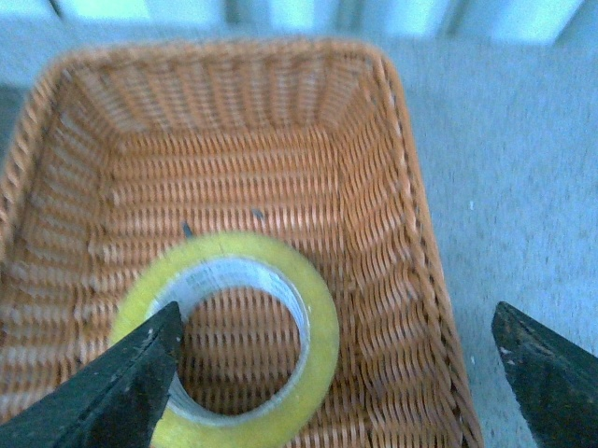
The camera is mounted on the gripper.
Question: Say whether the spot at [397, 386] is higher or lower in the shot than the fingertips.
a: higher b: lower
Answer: b

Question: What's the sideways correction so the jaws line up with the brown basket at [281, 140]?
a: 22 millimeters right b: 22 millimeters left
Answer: b

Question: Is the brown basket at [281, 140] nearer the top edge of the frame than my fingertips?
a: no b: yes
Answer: b

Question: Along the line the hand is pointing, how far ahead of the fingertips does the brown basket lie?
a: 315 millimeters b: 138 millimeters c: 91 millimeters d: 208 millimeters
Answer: d

